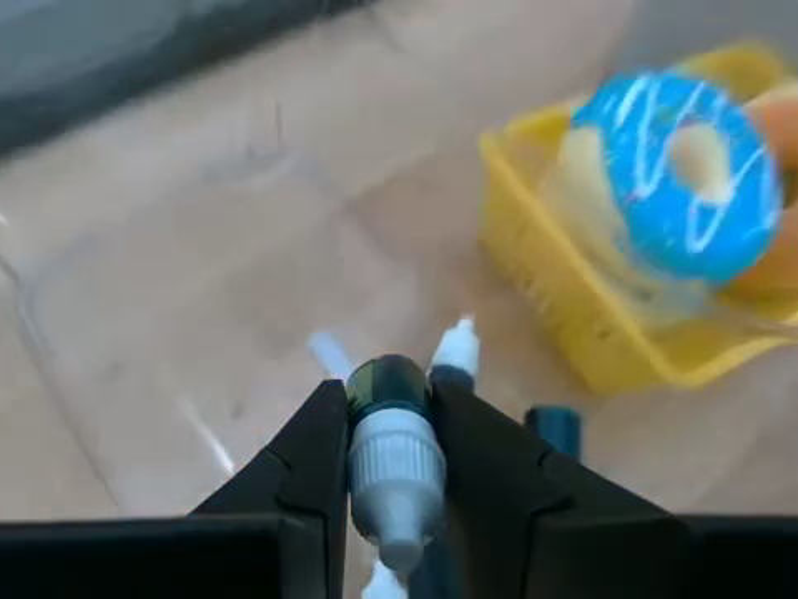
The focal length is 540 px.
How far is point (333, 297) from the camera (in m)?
0.233
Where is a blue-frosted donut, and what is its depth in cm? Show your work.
Location: (699, 238)
Endpoints: (645, 73), (726, 279)
Size in pixels = sqrt((726 - 645)**2 + (279 - 73)**2) = 221 px
Physical size ~ 7.7 cm
Depth = focal length * physical size / size in pixels = 540 * 7.7 / 221 = 18.8 cm
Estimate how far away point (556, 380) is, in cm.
22.1
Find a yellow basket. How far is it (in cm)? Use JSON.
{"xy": [627, 356], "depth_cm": 18.3}
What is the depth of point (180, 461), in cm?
19.7
